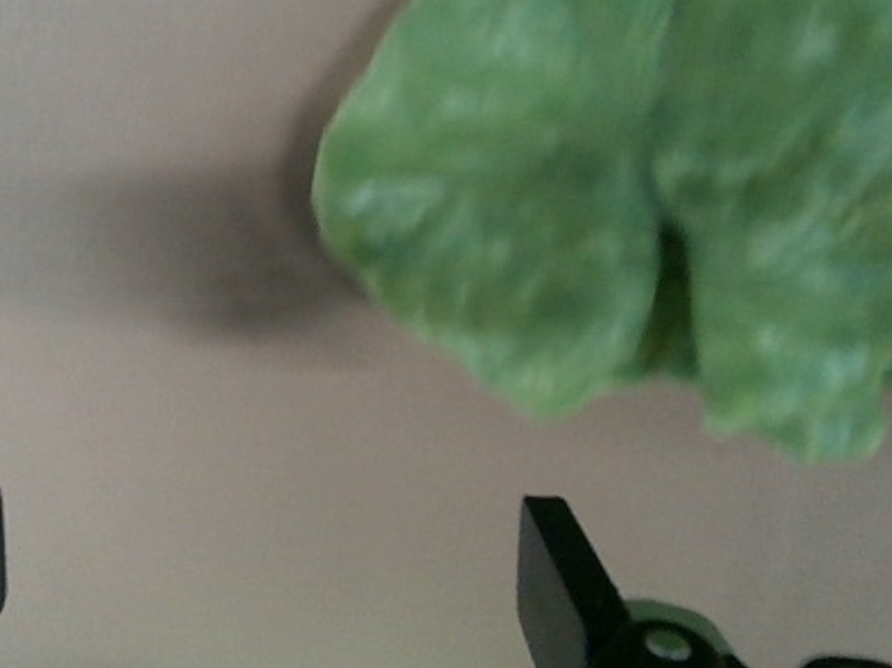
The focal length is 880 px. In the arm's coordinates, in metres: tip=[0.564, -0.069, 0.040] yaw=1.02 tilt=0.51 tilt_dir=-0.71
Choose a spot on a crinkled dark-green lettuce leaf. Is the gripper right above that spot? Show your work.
Crinkled dark-green lettuce leaf: pixel (660, 132)
Where the gripper would land: (289, 367)
Error right in the image ≈ 0.069 m
Error up in the image ≈ 0.067 m
Image right, in the arm's axes = (cos(yaw), sin(yaw)) = (cos(1.02), sin(1.02)) = (0.523, 0.852)
Image up, in the arm's axes = (-sin(yaw), cos(yaw)) = (-0.852, 0.523)
Move = error right × image right + error up × image up = 0.069 × (0.523, 0.852) + 0.067 × (-0.852, 0.523) = (-0.021, 0.094) m
New position = tip + move = (0.564, -0.069) + (-0.021, 0.094) = (0.543, 0.025) m
Distance to move = √((-0.021)² + 0.094²) = 0.096 m
Lined up (within 0.02 m)? 0.096 ≥ 0.02, so no
